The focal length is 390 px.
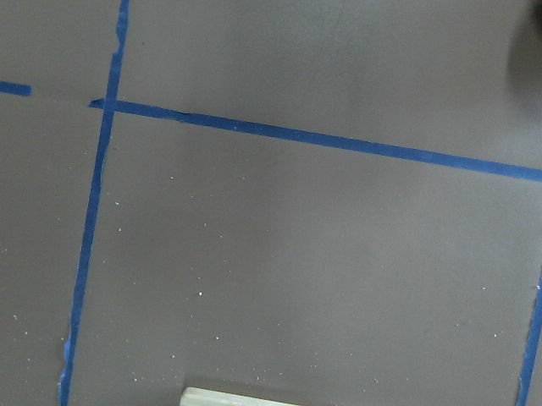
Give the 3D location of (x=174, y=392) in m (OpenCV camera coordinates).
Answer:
(-0.088, 0.173, 0.353)

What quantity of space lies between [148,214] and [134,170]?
4.1 centimetres

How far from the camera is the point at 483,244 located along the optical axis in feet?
1.113

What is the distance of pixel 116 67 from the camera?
0.344 meters

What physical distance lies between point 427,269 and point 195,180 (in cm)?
21.8

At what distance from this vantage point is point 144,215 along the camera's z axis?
1.142 feet

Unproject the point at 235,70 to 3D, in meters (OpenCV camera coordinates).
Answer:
(-0.032, -0.114, 0.340)

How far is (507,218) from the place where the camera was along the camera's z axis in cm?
33.8

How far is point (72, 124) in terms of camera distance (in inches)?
13.65

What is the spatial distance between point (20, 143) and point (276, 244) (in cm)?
24.5

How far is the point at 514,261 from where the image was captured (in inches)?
13.34

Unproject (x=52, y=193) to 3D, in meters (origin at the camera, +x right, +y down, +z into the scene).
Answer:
(-0.196, -0.008, 0.350)

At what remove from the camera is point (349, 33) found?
0.336m

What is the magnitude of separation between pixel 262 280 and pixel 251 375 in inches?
3.39

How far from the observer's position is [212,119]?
34.3 centimetres

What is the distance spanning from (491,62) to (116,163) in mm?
336

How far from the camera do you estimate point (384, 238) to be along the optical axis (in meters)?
0.342

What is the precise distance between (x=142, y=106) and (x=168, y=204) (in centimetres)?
8.8
